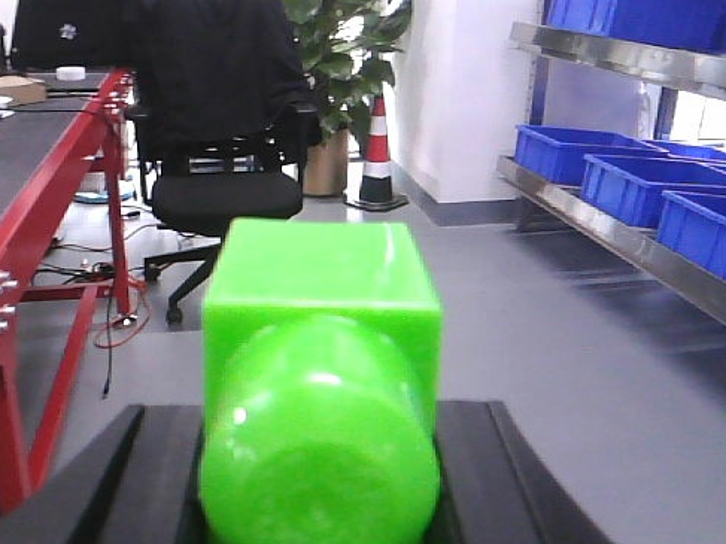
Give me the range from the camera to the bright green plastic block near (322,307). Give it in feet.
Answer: Around 0.3 ft
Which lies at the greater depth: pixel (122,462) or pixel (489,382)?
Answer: Pixel (489,382)
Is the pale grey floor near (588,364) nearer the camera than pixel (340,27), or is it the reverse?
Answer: The pale grey floor near (588,364)
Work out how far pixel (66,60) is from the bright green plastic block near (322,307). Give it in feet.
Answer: Around 8.7 ft
